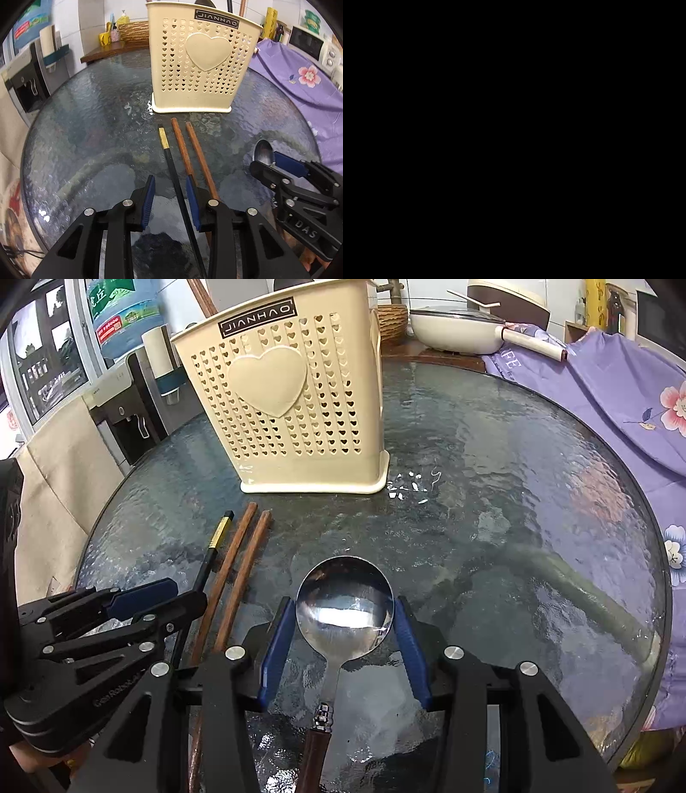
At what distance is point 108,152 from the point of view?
0.15m

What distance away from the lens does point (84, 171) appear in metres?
0.13

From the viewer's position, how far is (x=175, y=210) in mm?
114

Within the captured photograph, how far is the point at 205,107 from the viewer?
0.20 metres

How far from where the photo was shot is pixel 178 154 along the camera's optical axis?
0.502ft

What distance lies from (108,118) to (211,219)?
19.1 centimetres

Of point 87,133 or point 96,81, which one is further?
point 96,81

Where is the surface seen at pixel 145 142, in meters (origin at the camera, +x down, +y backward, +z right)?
(-0.003, -0.162, -0.032)

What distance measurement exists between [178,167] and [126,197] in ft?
0.21

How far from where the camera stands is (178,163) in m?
0.15

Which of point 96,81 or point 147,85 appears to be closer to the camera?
point 147,85

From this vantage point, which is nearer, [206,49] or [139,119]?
[206,49]

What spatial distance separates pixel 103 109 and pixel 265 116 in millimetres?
312

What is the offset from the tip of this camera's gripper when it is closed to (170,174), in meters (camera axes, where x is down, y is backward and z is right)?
(-0.003, -0.005, -0.001)

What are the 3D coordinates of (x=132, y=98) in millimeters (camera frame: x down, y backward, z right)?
(-82, -218, -69)

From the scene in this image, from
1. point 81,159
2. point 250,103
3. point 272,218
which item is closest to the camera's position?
point 272,218

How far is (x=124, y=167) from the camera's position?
13.9cm

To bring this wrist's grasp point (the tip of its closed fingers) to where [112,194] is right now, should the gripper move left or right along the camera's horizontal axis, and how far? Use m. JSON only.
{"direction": "left", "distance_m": 0.061}

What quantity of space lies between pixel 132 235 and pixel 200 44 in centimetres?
20.6

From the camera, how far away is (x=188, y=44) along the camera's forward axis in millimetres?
112

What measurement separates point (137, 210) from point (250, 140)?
179mm

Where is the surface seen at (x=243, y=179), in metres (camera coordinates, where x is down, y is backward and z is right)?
(0.042, -0.136, 0.086)

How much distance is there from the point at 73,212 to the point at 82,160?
0.07 m

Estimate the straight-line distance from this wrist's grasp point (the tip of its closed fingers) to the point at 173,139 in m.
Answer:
0.05

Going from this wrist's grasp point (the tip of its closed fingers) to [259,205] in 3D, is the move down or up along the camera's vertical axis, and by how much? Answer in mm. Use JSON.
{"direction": "down", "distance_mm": 36}

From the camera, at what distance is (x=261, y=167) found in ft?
0.35

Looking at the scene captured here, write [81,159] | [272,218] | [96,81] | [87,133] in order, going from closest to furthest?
1. [272,218]
2. [81,159]
3. [87,133]
4. [96,81]
